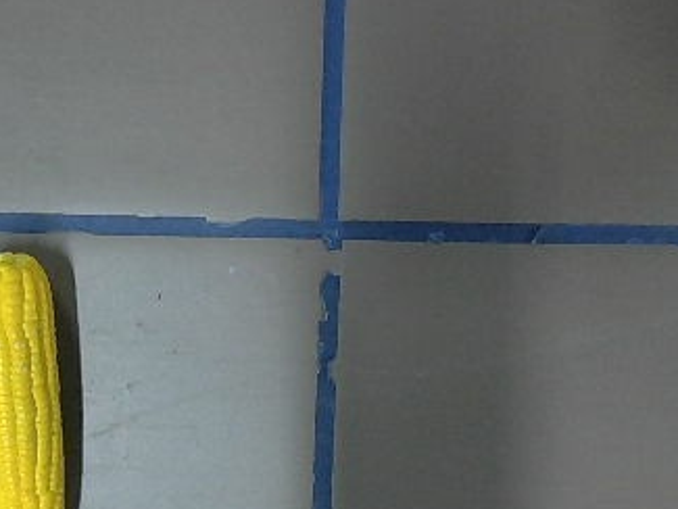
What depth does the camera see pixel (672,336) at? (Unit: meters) 0.512 m.
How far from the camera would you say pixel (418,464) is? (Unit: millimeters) 507 mm.
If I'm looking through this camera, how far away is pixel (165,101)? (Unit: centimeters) 48.1 cm.
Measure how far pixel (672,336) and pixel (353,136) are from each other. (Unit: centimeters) 19.2 cm.
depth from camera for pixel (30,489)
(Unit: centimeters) 45.1 cm.
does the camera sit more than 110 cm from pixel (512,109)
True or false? False.
